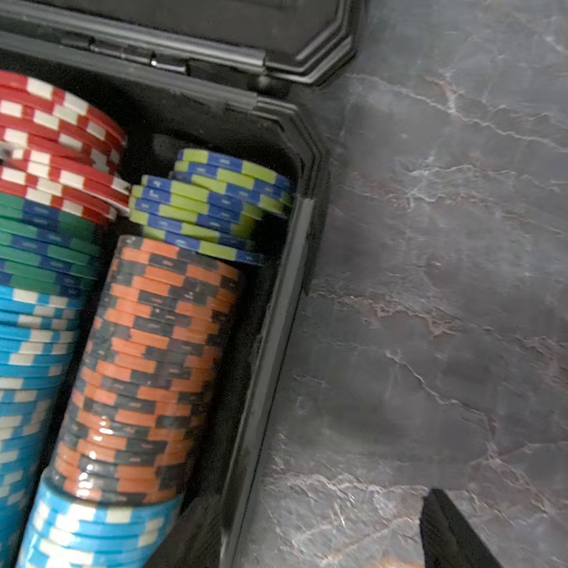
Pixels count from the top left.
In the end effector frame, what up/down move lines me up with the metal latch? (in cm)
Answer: 10.7 centimetres up.
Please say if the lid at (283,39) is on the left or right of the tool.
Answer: Left.
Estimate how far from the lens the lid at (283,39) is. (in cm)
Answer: ~11.5 centimetres.
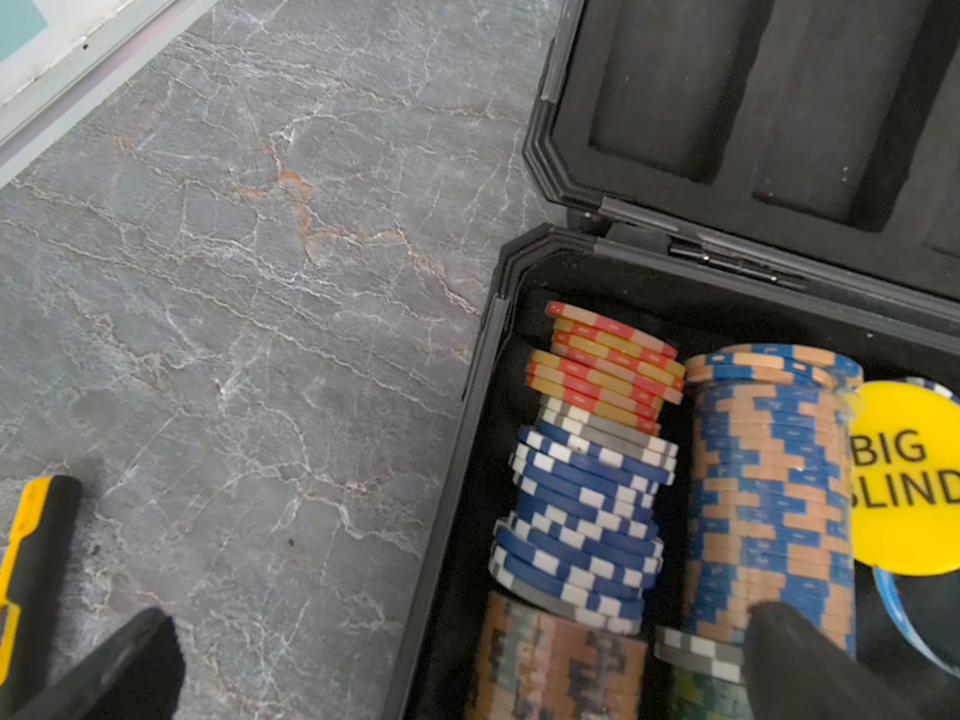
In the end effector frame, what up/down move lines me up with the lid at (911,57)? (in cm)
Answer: 7.5 centimetres up.
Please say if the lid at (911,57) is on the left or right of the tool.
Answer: Right.
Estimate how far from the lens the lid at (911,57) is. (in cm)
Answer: ~17.4 centimetres.
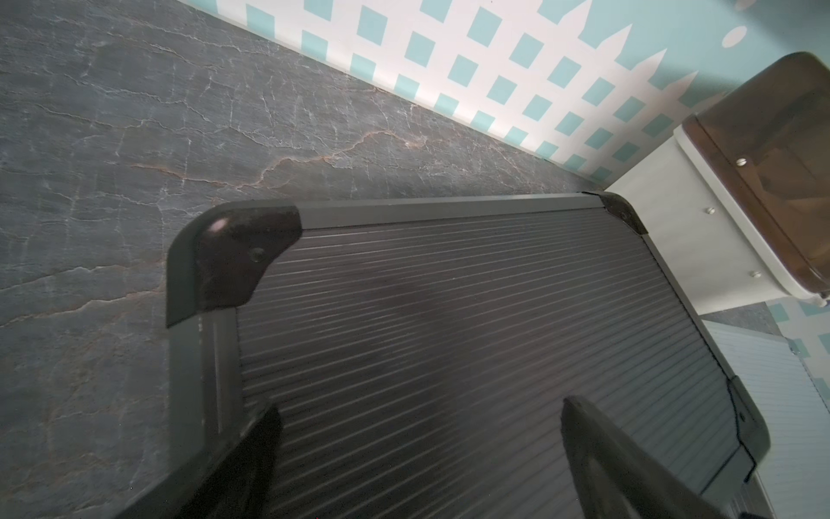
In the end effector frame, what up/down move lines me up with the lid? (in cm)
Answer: 5.8 centimetres up.
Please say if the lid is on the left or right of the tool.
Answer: Right.
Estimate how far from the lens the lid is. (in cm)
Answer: ~25.7 centimetres.
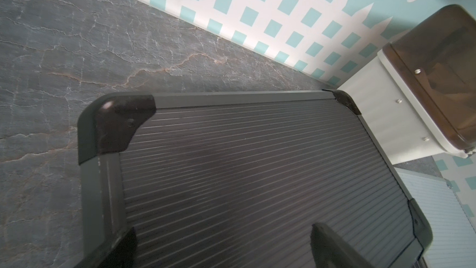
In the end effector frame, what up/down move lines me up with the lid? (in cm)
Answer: 6.3 centimetres up.
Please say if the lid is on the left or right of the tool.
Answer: Right.
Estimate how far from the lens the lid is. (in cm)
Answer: ~26.4 centimetres.
